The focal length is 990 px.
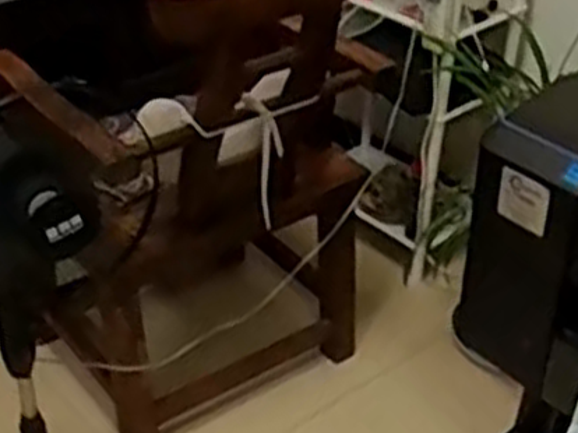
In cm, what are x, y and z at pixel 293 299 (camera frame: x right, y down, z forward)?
(1.0, 17.1, 201.7)

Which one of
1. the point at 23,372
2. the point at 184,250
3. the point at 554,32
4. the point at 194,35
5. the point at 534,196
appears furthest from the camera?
the point at 554,32

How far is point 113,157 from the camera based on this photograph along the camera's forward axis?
4.674ft

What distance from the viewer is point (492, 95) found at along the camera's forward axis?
2.086 m

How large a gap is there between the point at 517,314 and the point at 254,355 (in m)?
0.744

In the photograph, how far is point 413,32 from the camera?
6.303 feet

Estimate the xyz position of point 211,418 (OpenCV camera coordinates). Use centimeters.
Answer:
(-15.8, 41.2, 199.5)

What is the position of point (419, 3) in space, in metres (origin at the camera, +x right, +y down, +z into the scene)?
(0.250, -0.409, 1.924)

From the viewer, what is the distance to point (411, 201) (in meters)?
2.324

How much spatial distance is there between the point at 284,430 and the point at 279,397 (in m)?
0.086

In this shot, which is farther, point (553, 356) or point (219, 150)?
point (219, 150)

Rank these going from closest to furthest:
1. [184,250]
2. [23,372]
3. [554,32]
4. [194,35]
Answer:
[194,35]
[23,372]
[184,250]
[554,32]

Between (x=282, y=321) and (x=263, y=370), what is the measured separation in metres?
0.118

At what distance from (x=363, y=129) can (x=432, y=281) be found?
52.8 centimetres

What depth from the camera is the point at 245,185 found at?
1694 millimetres

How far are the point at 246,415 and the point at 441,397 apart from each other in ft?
1.328

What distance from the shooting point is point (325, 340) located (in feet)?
7.069

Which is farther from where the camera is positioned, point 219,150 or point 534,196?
point 219,150

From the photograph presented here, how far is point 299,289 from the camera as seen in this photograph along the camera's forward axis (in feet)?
6.691

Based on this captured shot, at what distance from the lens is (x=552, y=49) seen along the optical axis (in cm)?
212.7

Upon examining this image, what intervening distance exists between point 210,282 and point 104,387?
485 mm

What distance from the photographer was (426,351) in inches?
86.39

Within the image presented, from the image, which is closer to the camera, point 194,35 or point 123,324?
point 194,35
